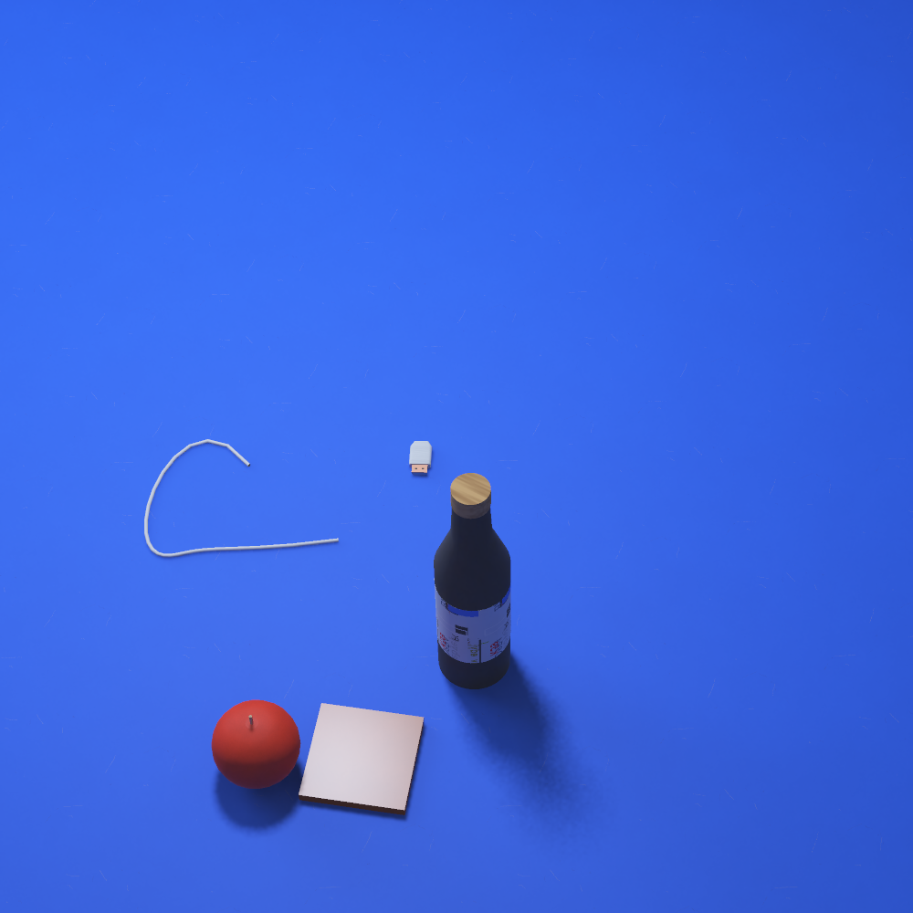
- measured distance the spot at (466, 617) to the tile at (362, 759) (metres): 0.15
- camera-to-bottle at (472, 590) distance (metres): 1.45
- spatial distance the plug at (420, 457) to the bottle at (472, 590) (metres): 0.28
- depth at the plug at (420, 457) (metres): 1.71
